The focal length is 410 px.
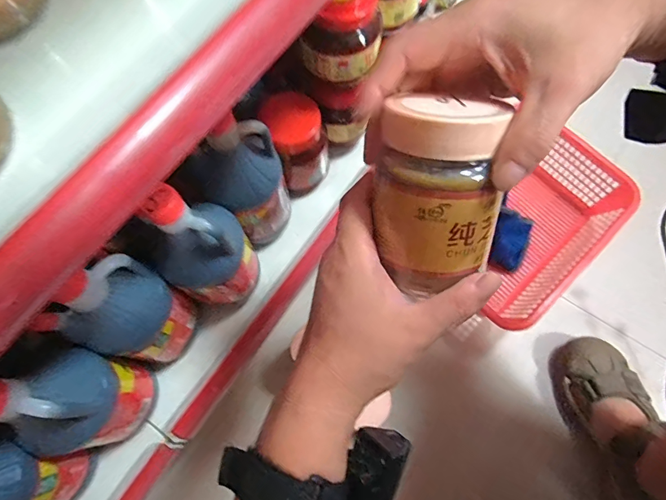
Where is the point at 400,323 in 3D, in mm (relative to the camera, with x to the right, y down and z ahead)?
(38, 42, 231)

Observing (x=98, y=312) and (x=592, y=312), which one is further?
(x=592, y=312)

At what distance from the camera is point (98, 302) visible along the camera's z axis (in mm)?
338

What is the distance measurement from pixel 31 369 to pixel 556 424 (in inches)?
26.62

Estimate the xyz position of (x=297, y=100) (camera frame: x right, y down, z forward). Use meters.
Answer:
(-0.040, -0.171, 0.471)

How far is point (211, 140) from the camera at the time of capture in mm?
366

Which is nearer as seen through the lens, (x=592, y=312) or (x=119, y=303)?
(x=119, y=303)

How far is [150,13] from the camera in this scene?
328 millimetres

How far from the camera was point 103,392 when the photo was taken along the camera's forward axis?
350 millimetres

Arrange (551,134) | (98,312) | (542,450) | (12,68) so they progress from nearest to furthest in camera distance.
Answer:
(551,134) < (12,68) < (98,312) < (542,450)

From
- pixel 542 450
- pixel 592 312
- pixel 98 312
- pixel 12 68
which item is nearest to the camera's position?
pixel 12 68

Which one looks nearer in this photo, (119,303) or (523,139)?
(523,139)

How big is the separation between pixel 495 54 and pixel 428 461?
1.983 feet

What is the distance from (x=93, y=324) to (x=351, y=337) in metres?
0.24

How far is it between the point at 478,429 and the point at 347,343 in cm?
52.2

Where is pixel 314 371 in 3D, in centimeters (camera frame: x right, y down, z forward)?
(-1.0, 6.9, 23.3)

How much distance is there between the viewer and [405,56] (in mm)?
214

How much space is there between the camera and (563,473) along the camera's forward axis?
0.61 m

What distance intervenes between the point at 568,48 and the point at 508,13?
1.35 inches

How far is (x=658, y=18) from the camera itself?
207 millimetres

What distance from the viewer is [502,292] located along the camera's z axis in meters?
0.69

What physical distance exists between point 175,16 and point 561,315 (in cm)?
69.5

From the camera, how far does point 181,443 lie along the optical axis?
0.47 meters
